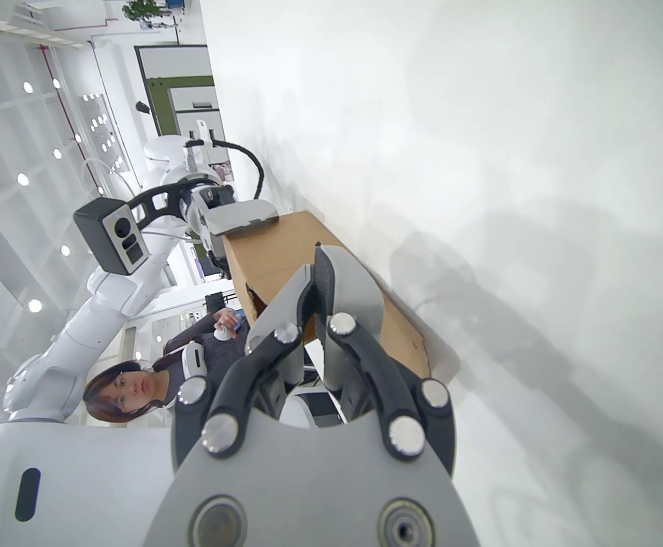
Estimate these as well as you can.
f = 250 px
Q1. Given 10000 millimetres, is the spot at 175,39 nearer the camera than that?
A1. Yes

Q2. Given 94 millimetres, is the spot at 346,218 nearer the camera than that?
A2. No

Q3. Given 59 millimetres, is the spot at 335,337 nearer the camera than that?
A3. No

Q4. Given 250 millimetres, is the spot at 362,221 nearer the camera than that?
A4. Yes

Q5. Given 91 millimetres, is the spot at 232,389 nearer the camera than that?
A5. Yes

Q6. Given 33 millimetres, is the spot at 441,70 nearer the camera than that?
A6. No

